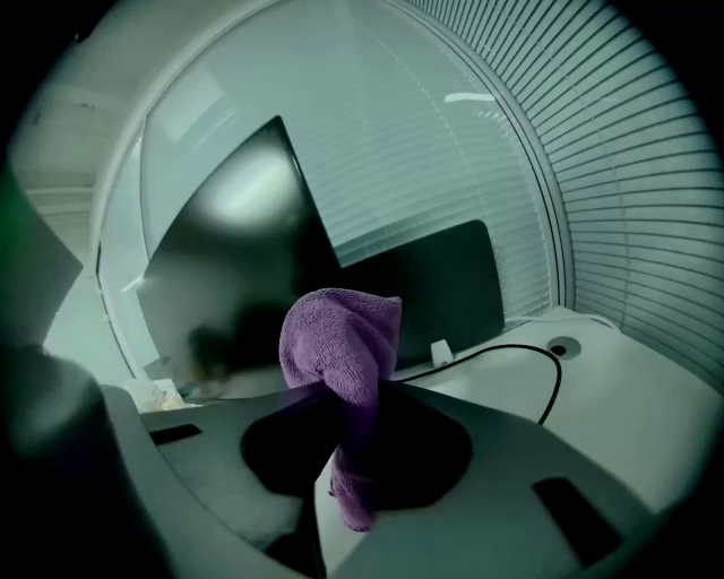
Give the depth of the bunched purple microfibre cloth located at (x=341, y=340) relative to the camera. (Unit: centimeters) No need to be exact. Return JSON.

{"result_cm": 9}

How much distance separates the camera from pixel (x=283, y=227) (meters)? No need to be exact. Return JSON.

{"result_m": 0.17}

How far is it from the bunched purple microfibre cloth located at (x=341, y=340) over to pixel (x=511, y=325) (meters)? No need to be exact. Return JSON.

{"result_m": 0.44}

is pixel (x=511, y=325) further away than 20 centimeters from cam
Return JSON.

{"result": true}

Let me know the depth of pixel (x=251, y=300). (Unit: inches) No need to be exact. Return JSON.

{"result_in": 8}

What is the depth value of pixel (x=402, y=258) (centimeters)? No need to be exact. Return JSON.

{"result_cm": 29}

